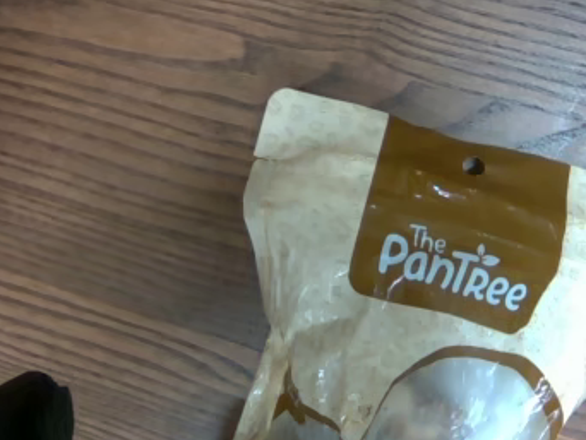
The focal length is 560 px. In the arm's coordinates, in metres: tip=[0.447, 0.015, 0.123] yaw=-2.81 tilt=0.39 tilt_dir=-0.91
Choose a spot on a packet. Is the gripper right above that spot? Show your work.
Packet: pixel (465, 257)
Where the gripper would land: (361, 289)
Gap right in the image ≈ 0.034 m
Gap up in the image ≈ 0.010 m
Image right, in the arm's axes = (cos(yaw), sin(yaw)) = (cos(-2.81), sin(-2.81)) = (-0.946, -0.326)
Image up, in the arm's axes = (-sin(yaw), cos(yaw)) = (0.326, -0.946)
Move = gap right · image right + gap up · image up = 0.034 · (-0.946, -0.326) + 0.010 · (0.326, -0.946) = (-0.029, -0.021) m
New position = tip + move = (0.447, 0.015) + (-0.029, -0.021) = (0.418, -0.006) m
Length of the move = √((-0.029)² + (-0.021)²) = 0.036 m
Lined up (within 0.02 m)? 0.036 ≥ 0.02, so no
